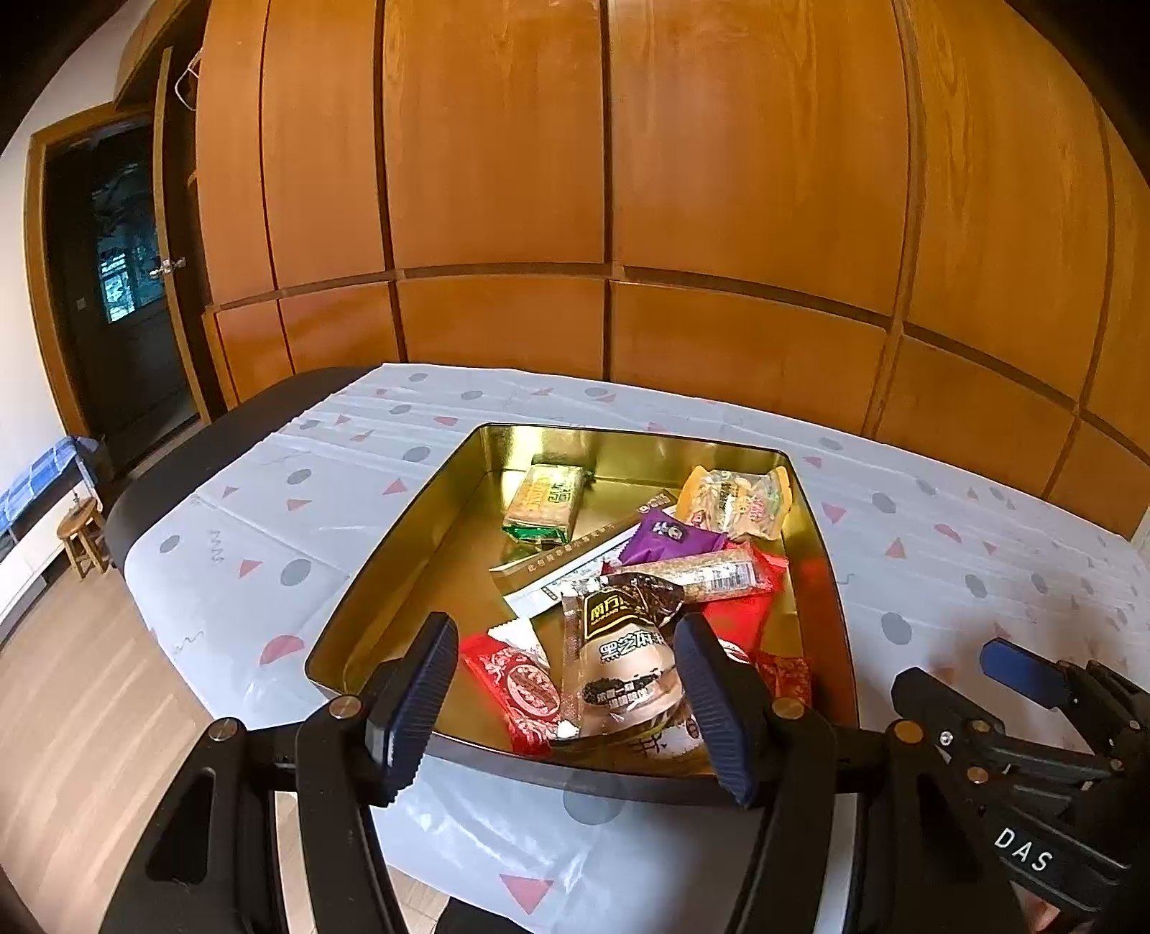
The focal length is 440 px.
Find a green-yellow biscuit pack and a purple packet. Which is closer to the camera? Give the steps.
Green-yellow biscuit pack: pixel (543, 504), depth ≈ 33.7 cm
Purple packet: pixel (669, 539), depth ≈ 29.4 cm
Depths: 29.4 < 33.7
Closer: purple packet
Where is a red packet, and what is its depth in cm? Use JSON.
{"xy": [518, 687], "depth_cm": 21.7}
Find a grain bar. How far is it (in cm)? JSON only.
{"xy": [705, 579], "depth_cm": 25.4}
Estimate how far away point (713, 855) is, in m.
0.152
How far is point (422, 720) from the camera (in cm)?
8.2
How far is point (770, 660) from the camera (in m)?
0.227
